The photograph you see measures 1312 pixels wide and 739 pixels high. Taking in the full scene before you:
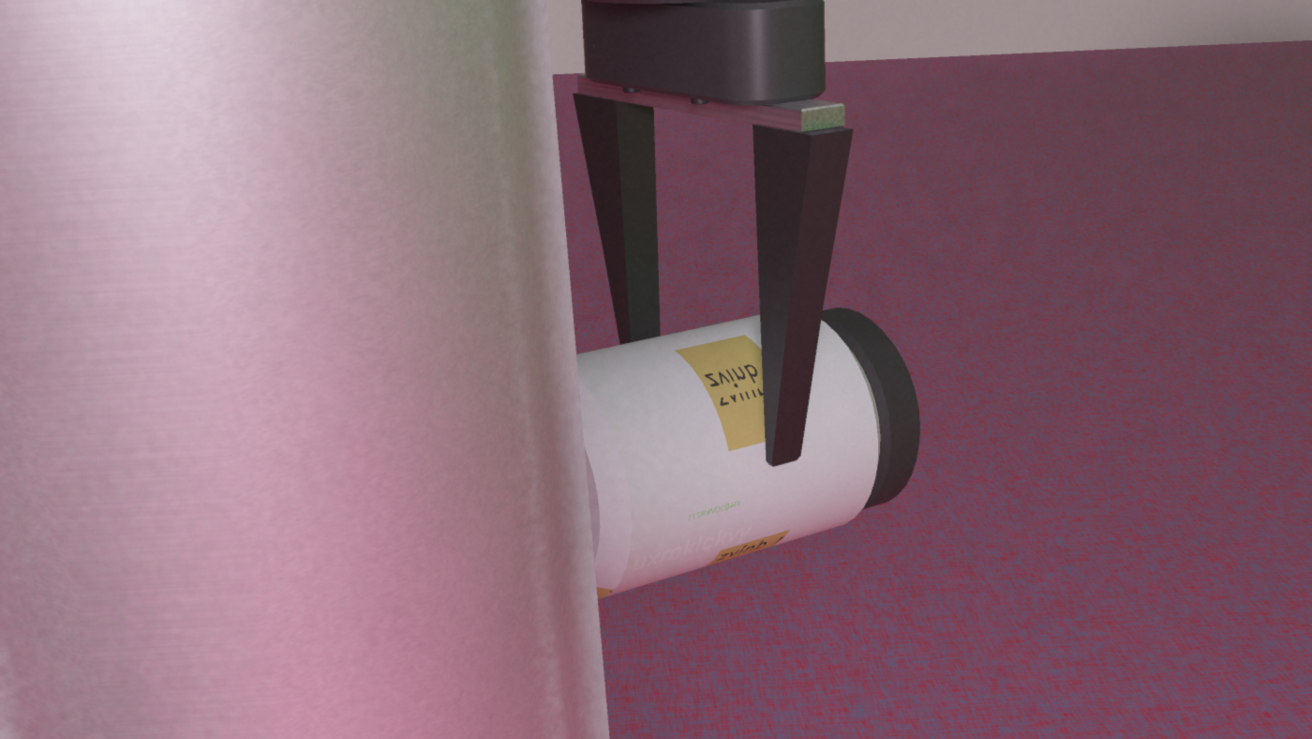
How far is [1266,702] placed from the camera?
3.256 ft

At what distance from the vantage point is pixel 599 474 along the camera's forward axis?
17.45 inches

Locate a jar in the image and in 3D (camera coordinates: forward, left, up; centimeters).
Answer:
(709,445), at (45.5, -1.4, -2.1)

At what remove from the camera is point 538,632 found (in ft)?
0.45

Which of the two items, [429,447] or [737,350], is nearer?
[429,447]

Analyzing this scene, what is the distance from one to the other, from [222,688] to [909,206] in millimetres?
2375

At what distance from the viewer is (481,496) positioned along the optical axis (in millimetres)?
127

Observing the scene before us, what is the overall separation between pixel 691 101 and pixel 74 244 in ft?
1.14

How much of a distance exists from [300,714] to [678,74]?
1.115 feet

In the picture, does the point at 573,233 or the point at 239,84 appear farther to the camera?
the point at 573,233

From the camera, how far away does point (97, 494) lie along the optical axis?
0.377 feet

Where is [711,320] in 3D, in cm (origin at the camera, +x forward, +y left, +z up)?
(187.6, -6.2, 5.4)

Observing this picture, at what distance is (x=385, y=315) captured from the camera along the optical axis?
0.377 ft

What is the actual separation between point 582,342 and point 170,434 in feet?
5.56

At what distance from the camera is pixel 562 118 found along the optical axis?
11.346ft

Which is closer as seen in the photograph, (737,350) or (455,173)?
(455,173)

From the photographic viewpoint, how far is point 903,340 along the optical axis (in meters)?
1.77

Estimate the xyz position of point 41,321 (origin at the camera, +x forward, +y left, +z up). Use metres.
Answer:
(0.109, 0.040, 0.003)
